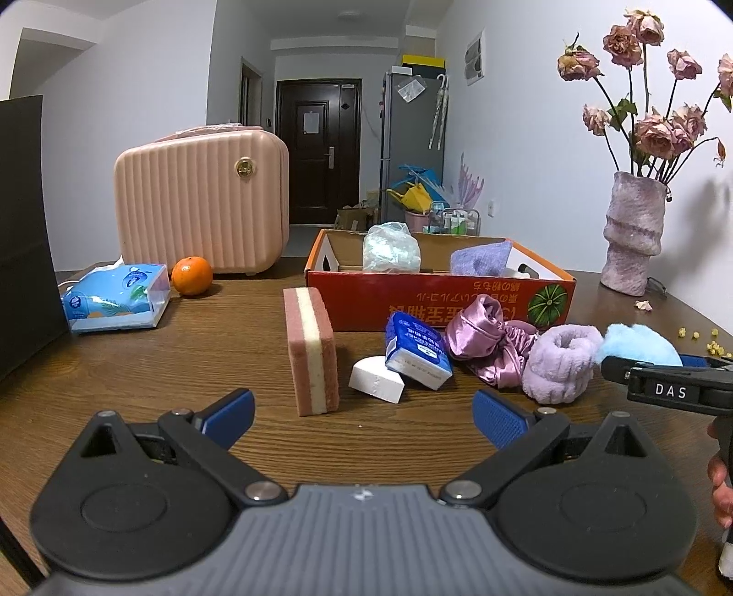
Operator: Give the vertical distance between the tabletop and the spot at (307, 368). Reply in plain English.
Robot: It's 4.6 centimeters up.
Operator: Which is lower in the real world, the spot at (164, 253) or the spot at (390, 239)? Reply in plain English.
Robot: It's the spot at (164, 253).
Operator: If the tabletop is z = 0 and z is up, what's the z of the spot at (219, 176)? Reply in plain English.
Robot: Its height is 16.6 centimeters.
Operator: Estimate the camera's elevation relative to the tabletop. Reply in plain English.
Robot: It's 18.6 centimeters up.
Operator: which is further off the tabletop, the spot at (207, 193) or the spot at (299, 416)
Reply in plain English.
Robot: The spot at (207, 193) is higher.
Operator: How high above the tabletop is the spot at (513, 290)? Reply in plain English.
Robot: Its height is 5.4 centimeters.
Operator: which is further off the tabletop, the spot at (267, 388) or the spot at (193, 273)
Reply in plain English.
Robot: The spot at (193, 273) is higher.
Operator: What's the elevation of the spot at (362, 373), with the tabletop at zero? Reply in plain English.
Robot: It's 2.2 centimeters up.
